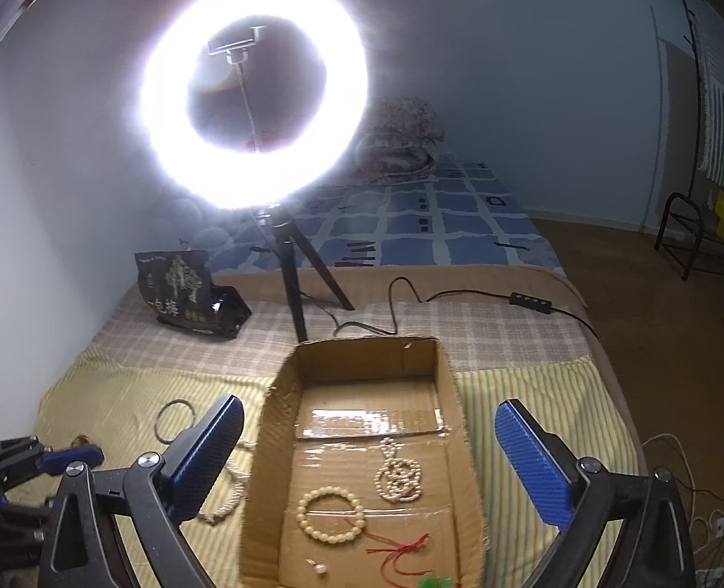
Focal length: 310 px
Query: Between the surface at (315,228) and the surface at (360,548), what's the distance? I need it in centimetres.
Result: 73.4cm.
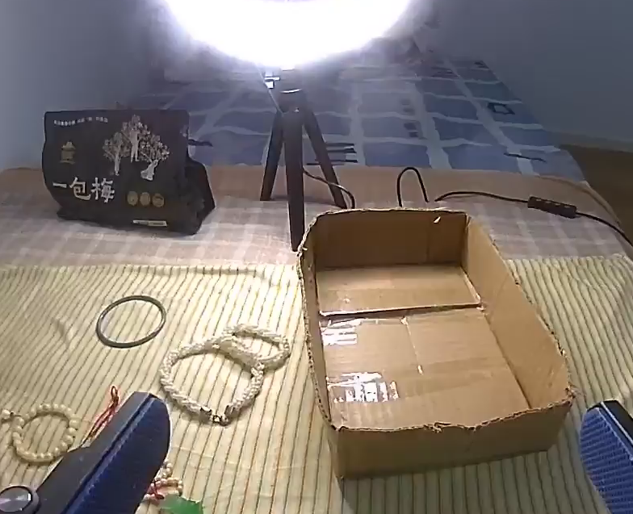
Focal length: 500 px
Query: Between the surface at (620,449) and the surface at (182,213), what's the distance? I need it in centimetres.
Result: 55.3cm.
